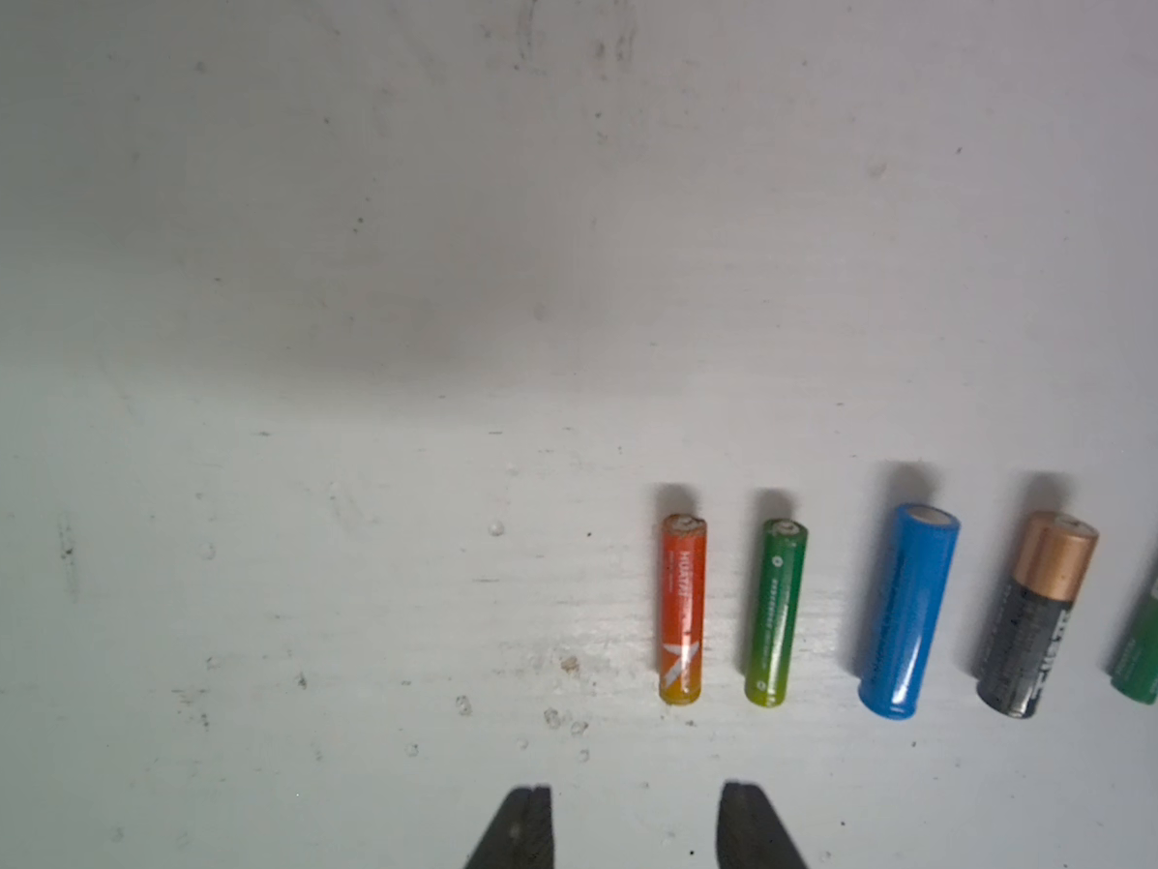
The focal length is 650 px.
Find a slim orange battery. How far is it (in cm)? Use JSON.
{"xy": [681, 610], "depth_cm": 14.6}
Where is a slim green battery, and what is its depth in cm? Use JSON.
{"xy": [774, 614], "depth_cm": 15.0}
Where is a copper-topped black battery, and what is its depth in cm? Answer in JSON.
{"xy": [1034, 624], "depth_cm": 15.6}
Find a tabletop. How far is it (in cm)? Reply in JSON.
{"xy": [223, 328], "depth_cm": 12.6}
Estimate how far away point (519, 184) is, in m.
0.12
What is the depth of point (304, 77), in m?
0.12
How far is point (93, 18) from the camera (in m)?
0.11
